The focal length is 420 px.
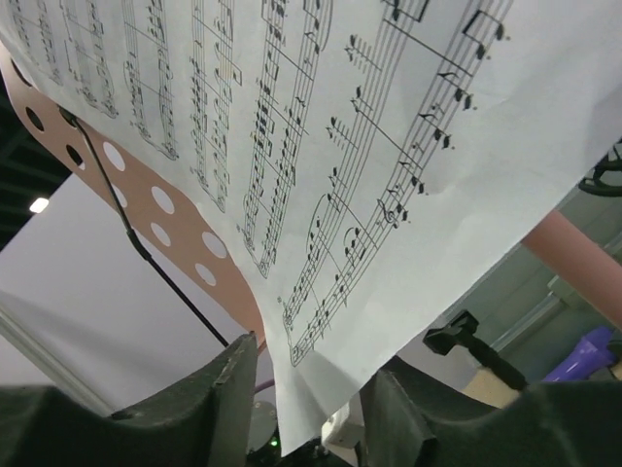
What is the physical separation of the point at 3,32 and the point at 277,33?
0.667 feet

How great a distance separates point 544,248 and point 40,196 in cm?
322.0

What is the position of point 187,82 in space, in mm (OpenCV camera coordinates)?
(-50, -61, 169)

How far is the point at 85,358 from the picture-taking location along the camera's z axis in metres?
0.874

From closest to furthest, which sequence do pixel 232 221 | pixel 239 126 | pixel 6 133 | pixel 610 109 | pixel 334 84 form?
pixel 610 109 < pixel 334 84 < pixel 239 126 < pixel 232 221 < pixel 6 133

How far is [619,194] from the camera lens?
431 millimetres

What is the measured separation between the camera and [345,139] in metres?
0.113

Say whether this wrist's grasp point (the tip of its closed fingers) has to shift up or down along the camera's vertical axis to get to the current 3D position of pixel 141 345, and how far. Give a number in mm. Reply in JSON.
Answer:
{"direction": "down", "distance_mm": 195}

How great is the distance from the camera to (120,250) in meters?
0.862

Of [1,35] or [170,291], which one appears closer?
[1,35]

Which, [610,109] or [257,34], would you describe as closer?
[610,109]

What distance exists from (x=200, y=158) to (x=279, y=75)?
3.14 inches

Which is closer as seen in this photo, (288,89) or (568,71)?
(568,71)

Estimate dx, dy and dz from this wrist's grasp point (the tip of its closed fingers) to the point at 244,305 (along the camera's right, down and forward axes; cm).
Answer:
(-4.3, 1.0, 13.8)

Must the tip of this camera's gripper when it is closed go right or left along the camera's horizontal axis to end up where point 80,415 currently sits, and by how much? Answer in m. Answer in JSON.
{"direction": "left", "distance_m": 0.019}

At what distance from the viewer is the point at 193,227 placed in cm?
26.0

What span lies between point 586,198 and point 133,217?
1.925 feet

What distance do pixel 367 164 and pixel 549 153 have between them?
0.045m

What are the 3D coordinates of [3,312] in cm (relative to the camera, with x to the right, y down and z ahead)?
(-64.4, 16.6, 87.2)

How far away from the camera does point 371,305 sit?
0.377ft

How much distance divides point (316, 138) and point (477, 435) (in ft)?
0.308

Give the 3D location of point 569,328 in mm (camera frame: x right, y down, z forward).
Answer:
(379, 139, 611)

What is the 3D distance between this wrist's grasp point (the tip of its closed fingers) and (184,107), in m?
0.112

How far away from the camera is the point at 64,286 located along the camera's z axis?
2.858ft

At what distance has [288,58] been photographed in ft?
0.399

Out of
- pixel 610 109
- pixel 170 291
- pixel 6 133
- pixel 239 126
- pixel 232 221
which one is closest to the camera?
pixel 610 109

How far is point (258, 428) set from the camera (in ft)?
1.296
